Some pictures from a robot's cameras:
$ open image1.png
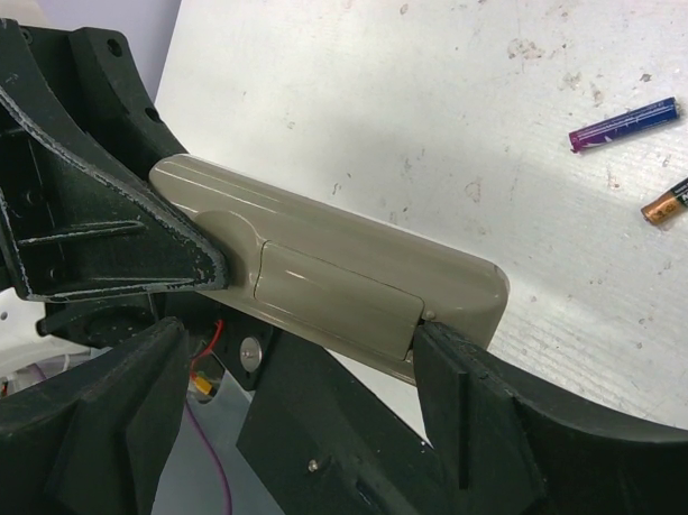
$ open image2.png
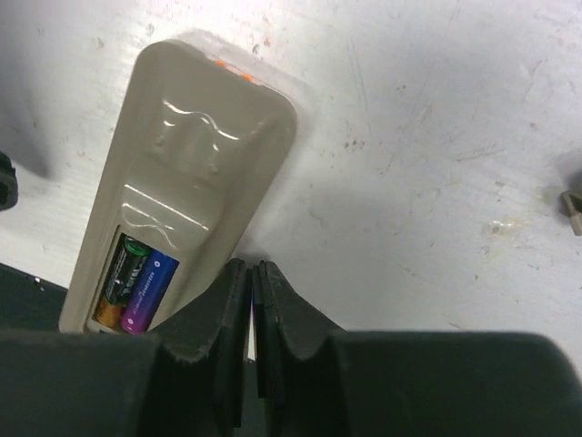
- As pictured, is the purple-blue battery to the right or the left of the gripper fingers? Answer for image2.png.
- left
